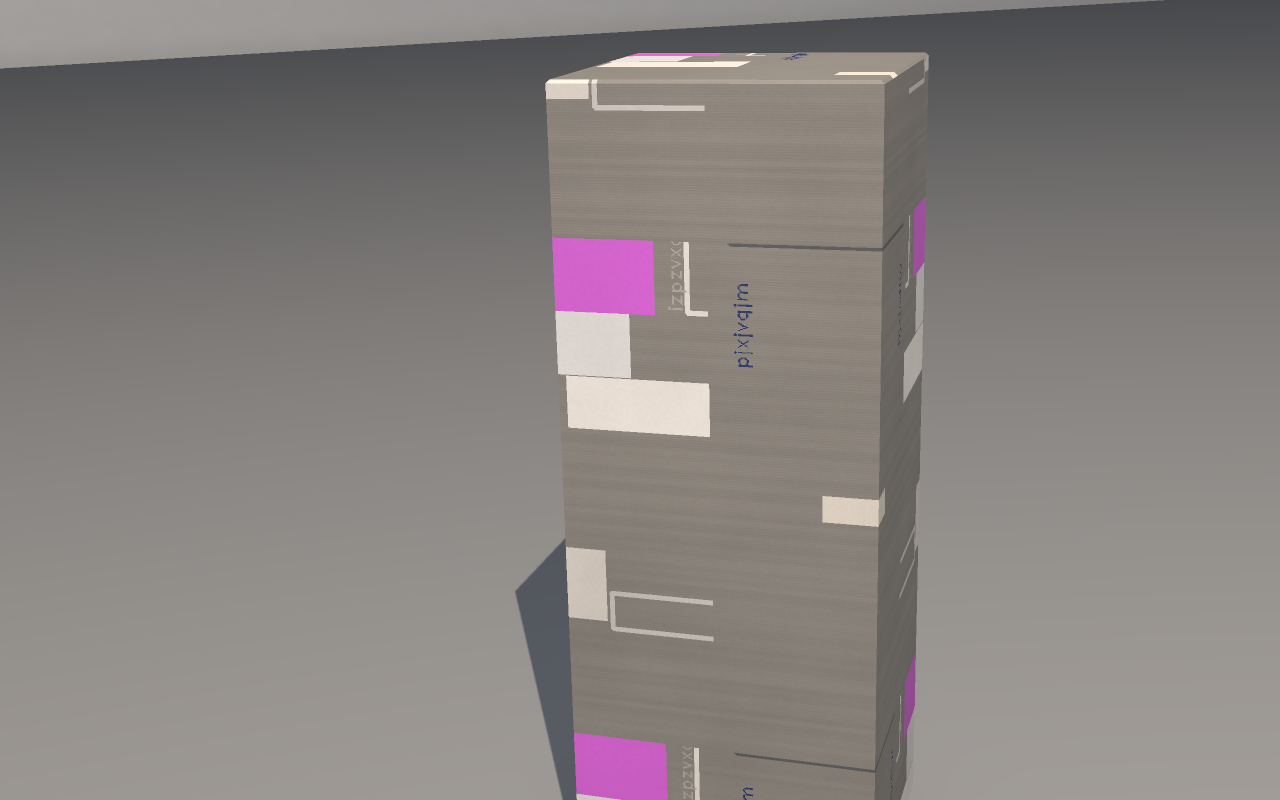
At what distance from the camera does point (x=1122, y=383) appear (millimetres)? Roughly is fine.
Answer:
approximately 857 mm
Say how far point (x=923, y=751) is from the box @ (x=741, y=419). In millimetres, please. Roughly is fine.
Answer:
approximately 160 mm
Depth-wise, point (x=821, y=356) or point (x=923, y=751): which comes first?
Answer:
point (x=821, y=356)
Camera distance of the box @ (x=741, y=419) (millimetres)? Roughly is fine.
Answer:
approximately 383 mm
